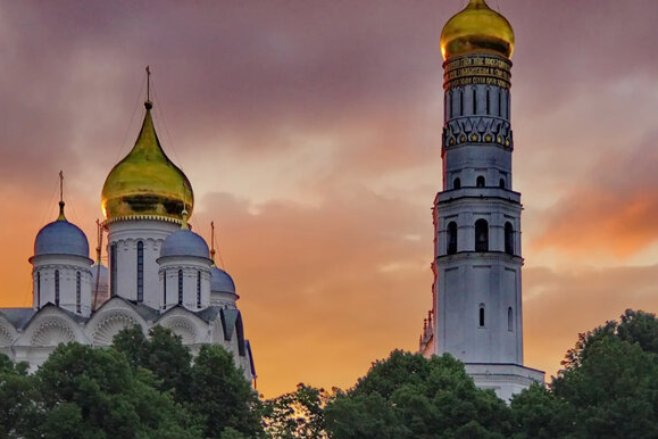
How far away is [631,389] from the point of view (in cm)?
6413

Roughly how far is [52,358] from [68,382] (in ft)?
4.31

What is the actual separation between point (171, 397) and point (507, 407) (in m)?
12.1

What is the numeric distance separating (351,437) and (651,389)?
29.1ft

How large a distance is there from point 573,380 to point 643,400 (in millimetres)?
6868

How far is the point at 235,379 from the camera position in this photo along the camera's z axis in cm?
7932

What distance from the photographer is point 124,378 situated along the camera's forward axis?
226 ft

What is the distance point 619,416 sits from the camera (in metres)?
62.0

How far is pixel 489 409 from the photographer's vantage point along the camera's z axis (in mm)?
67742

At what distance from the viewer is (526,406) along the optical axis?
6788cm

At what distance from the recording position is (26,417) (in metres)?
64.5

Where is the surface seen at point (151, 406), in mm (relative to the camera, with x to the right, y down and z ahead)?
(-5426, 5730, 68465)

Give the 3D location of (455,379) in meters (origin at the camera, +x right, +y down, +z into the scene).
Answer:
(4.44, 5.62, 78.15)

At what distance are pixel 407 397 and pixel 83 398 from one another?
10639 millimetres

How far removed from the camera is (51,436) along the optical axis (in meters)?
63.8

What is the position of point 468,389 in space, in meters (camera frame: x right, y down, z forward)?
(4.44, 5.40, 70.52)

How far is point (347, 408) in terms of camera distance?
65566mm
